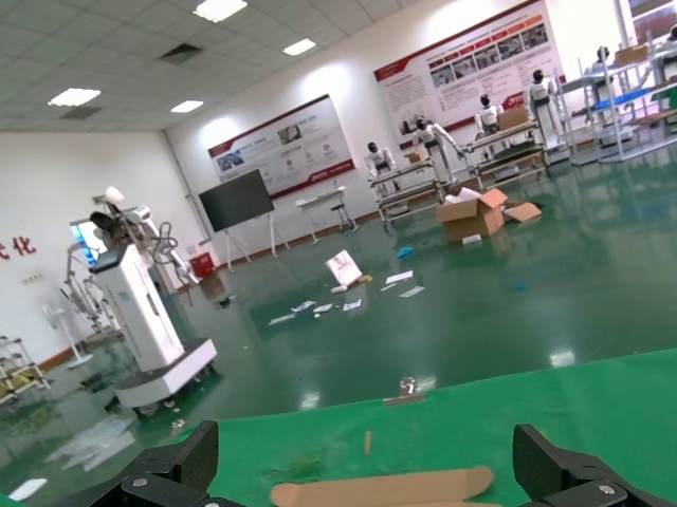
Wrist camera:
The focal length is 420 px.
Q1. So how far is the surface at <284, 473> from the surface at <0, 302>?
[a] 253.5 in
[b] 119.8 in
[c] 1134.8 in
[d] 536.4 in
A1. a

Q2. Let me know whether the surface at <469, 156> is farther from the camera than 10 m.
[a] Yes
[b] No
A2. b

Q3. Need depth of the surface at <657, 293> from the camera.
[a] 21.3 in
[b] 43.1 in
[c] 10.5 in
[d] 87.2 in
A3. d

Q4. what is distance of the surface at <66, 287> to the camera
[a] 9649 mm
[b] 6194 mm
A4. b

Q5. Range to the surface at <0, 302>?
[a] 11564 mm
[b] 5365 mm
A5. b

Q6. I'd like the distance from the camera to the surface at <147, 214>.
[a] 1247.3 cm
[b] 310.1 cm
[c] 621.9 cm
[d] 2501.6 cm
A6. b

